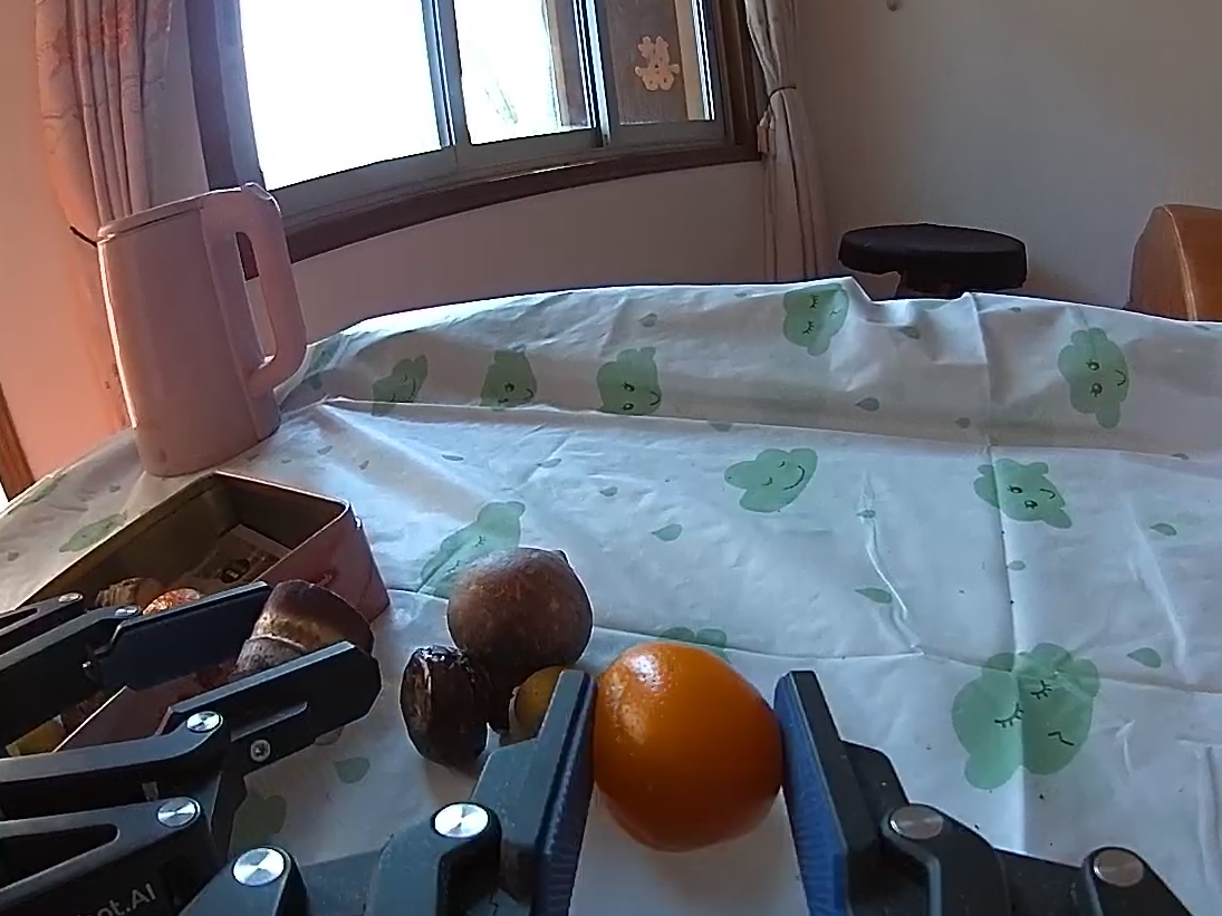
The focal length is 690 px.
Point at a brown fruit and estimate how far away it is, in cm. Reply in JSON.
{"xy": [520, 613], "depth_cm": 20.7}
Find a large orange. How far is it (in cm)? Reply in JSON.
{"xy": [688, 754], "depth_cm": 10.1}
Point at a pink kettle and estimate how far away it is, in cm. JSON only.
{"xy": [199, 376], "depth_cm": 43.0}
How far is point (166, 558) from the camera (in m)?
0.298
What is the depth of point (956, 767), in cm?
17.6
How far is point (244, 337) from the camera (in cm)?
45.5
